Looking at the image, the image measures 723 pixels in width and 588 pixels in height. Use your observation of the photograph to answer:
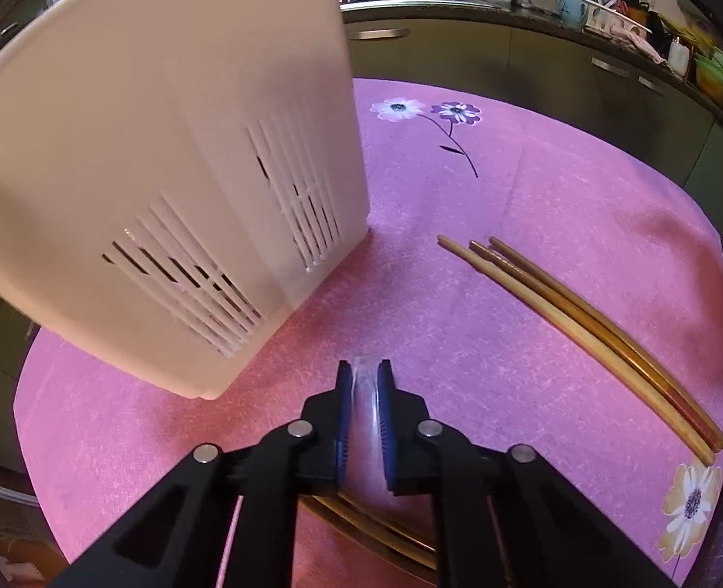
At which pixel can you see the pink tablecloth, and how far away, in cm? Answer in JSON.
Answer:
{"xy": [464, 279], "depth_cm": 14.6}

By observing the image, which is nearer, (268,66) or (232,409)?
(268,66)

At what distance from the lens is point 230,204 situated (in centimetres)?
8.3

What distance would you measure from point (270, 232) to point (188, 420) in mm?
104

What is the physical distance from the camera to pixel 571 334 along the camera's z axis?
0.120 meters

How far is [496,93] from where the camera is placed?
582 mm

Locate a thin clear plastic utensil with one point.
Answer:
(364, 406)

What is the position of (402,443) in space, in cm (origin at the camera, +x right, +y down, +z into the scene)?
(1.1, 4.1, 7.5)

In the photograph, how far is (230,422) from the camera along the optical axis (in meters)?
0.123

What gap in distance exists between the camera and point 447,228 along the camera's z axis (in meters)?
0.164

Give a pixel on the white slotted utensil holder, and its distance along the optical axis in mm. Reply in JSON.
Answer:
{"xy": [169, 195], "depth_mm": 64}

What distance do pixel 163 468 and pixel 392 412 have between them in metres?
0.126

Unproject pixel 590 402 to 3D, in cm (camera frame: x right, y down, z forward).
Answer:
(10.6, 5.0, 10.3)

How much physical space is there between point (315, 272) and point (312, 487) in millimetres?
99

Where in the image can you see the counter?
[551, 26]

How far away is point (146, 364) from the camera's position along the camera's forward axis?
0.270 feet

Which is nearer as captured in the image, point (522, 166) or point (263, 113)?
point (263, 113)

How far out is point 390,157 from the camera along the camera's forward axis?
206 millimetres

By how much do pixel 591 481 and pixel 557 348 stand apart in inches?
2.66

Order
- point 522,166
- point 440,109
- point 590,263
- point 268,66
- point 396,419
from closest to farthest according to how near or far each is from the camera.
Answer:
point 268,66
point 396,419
point 590,263
point 522,166
point 440,109

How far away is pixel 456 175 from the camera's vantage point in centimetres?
18.8
